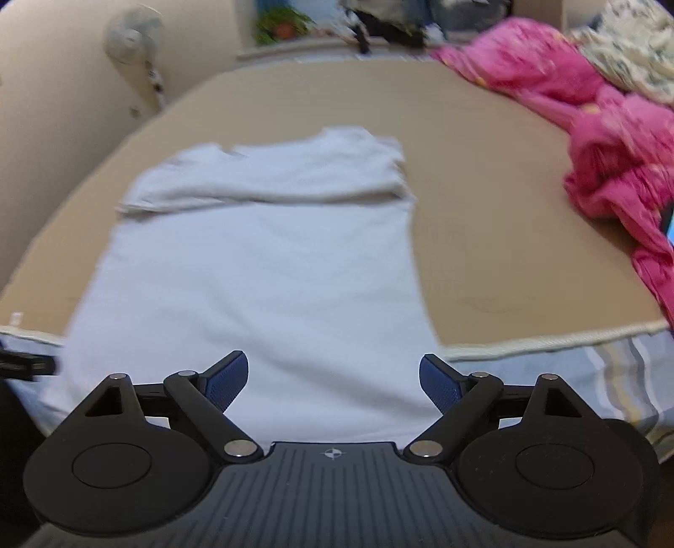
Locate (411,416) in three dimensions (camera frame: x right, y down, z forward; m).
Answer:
(0.057, 0.097, 0.228)

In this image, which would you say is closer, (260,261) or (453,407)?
(453,407)

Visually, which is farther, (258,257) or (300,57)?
(300,57)

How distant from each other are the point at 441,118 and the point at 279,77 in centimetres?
84.7

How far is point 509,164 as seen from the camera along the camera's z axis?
51.9 cm

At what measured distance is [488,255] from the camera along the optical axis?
368 mm

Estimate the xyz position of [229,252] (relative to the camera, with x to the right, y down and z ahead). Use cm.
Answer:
(-13.4, -4.9, 37.2)

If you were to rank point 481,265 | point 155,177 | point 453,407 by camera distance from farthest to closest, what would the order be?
point 155,177 → point 481,265 → point 453,407

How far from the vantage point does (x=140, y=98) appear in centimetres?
167.3

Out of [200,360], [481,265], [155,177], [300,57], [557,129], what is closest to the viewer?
[200,360]

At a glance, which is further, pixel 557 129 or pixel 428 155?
pixel 557 129

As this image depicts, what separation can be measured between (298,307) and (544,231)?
372 millimetres

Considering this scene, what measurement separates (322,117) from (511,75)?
2.530 ft

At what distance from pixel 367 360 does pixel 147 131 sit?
1.120 metres

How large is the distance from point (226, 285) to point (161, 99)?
2339 millimetres

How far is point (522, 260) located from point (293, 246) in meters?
0.293

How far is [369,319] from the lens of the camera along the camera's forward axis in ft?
0.993

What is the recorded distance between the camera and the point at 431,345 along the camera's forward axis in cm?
28.0

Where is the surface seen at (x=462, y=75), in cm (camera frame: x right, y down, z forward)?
(55.1, -95.4, 106.8)

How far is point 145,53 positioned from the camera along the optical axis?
1368 mm

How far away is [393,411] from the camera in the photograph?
23.3cm

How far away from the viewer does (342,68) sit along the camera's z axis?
115.7 cm

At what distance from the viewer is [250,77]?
123.6 centimetres
